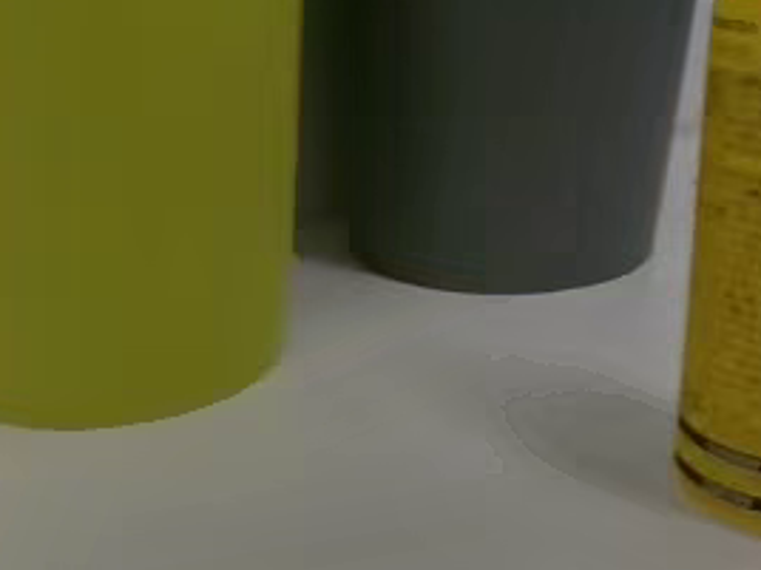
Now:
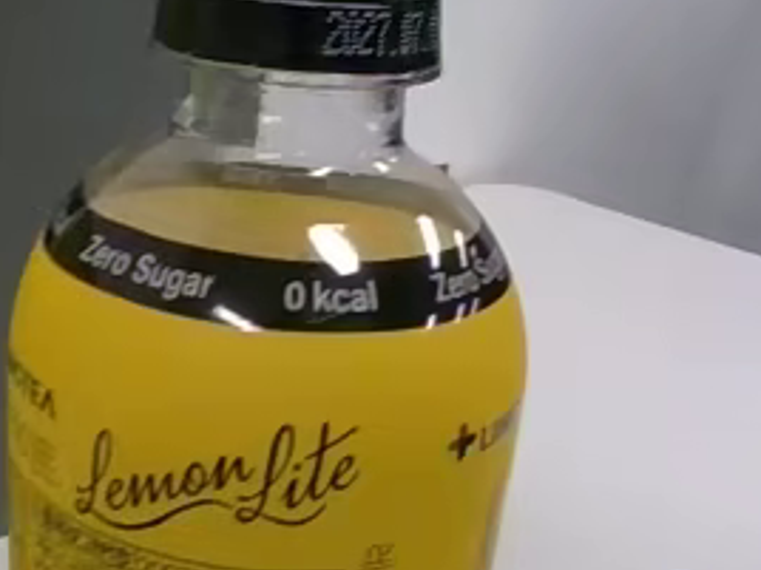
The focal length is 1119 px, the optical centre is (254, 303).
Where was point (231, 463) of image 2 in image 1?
out of view
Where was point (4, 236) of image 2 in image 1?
[568, 78]
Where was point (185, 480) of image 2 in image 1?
out of view
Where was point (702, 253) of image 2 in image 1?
out of view
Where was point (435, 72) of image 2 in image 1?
out of view
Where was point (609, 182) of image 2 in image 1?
out of view
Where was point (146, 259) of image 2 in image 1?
out of view
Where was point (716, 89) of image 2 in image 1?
out of view
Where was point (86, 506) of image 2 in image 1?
out of view
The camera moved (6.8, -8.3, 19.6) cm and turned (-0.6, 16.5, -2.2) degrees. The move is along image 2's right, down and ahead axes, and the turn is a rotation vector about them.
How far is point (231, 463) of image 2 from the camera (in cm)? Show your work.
In image 1: out of view, so can't triangulate
Depth by eye ≈ 11.2 cm
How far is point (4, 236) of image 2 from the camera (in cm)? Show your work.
In image 1: (568, 78)
Lens distortion: small
Corrected for the turn = (568, 78) rotated by (0.6, -16.5, 2.2) degrees = (246, 80)
Shift in x = 246 − 4 = 242 px
Pixels from centre = 246 − 254 = -8 px
Depth = (focal length × move right − pixels from centre × move ahead) / shift = (1119 × 6.8 − (-8) × 19.6) / 242 = (7609.2 − (-156.8)) / 242 = 7766 / 242 = 32.1 cm
